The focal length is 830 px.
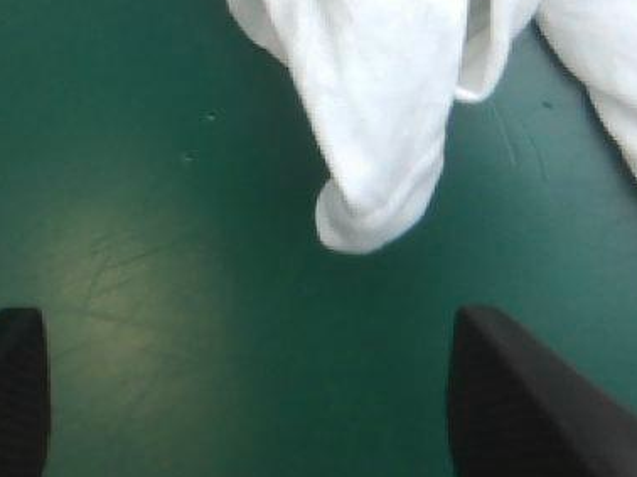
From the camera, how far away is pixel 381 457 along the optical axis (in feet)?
0.772

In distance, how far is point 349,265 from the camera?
228 mm

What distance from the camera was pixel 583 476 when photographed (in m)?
0.083

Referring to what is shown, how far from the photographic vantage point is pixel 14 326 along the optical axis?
0.107 meters

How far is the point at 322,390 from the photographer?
0.769 feet

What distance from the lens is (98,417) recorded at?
0.801ft

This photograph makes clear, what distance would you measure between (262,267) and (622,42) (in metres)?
0.107

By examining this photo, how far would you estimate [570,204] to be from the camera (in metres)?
0.219

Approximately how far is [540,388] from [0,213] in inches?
7.25

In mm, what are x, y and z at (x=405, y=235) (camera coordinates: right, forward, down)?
(23, 225, -1)

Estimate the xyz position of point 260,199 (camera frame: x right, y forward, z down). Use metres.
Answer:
(-0.016, 0.228, -0.011)

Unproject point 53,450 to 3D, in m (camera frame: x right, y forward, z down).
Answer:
(-0.078, 0.247, 0.062)

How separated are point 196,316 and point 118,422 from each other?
3.9cm

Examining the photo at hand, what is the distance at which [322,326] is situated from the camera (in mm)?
232

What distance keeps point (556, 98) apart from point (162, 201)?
10.8cm

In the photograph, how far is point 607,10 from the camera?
201 mm

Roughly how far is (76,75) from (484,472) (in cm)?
16.5

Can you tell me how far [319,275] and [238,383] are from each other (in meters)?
0.038
